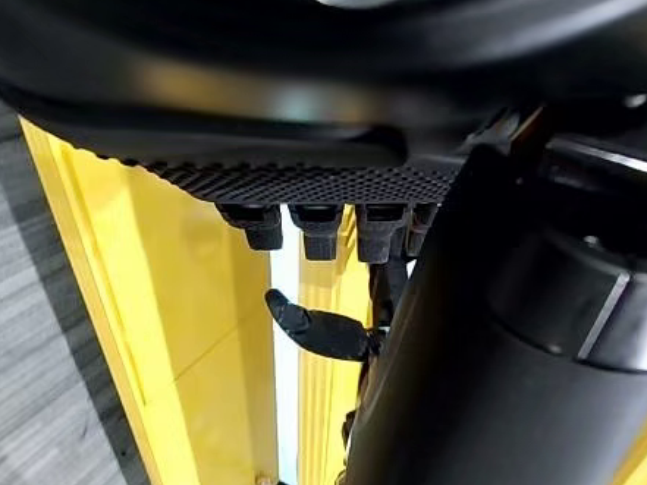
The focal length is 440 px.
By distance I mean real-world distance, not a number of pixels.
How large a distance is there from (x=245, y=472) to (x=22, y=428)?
56.6 centimetres

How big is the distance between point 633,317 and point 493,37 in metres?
0.033

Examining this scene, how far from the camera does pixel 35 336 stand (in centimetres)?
77.8

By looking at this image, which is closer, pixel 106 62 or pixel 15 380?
pixel 106 62

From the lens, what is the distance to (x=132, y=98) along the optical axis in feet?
0.186

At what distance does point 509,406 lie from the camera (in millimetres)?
54

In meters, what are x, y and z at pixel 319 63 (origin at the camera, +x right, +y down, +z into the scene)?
(0.000, -0.019, 0.050)

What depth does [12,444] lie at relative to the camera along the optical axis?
778mm

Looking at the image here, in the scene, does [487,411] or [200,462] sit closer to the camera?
[487,411]

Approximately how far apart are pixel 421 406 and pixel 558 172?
0.036m

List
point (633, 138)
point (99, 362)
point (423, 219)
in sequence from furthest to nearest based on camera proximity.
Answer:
point (99, 362), point (423, 219), point (633, 138)

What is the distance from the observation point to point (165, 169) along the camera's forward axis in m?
0.085

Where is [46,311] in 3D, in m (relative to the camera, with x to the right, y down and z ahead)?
(-0.475, 0.122, 0.787)

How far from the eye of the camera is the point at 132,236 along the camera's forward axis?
0.679 meters

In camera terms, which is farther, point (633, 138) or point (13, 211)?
point (13, 211)

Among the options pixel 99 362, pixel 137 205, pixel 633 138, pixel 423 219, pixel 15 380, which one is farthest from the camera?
pixel 99 362

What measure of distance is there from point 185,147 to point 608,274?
56 millimetres

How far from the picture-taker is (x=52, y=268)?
78.1 centimetres

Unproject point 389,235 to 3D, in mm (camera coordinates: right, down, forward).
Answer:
(22, -2, 145)

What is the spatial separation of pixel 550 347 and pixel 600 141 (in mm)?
25

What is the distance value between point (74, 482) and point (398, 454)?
3.592 feet

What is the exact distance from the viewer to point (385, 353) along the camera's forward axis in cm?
7.2

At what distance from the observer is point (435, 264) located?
6.1cm
